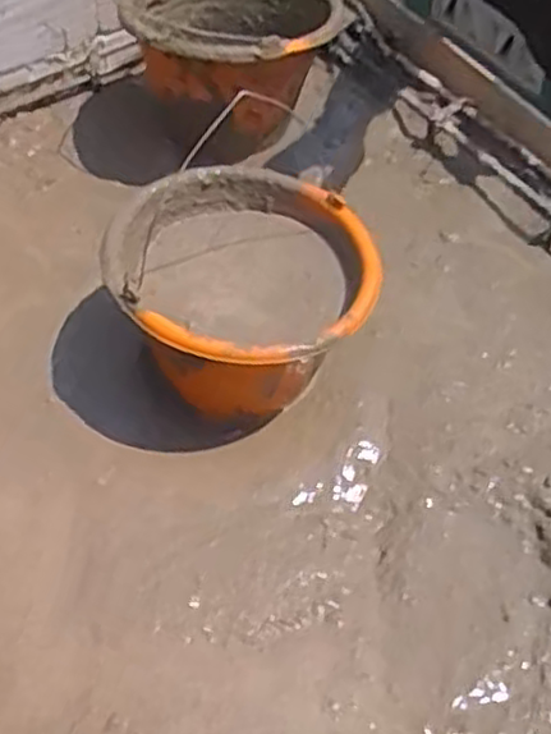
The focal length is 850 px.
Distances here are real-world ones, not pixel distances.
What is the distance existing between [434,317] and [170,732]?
0.49m

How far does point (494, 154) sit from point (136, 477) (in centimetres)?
59.6

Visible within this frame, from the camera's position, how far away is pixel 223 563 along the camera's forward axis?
0.74m

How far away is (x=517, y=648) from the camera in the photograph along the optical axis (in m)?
0.70

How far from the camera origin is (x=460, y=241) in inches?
39.38

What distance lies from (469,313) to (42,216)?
0.53 meters

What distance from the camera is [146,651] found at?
0.70 meters

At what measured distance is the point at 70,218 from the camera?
1049 mm

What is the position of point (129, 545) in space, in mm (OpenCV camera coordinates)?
(-131, 160, 750)

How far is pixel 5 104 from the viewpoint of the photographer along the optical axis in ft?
3.75

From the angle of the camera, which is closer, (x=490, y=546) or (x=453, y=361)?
(x=490, y=546)

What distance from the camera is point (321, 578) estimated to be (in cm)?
74.1

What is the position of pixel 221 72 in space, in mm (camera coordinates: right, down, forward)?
(-60, -321, 940)

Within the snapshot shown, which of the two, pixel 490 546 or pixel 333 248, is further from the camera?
pixel 333 248

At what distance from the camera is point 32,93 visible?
3.802 feet

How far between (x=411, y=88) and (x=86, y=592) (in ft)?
2.59

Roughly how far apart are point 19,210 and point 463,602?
0.71 m

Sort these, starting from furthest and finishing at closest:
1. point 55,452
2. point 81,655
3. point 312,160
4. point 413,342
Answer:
point 312,160
point 413,342
point 55,452
point 81,655

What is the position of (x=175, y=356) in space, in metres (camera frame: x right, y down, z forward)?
(-0.098, -0.010, 0.827)

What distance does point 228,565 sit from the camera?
741 mm

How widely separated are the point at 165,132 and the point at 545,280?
19.75 inches

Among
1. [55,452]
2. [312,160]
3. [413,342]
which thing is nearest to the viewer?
[55,452]

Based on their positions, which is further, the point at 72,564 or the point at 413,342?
the point at 413,342
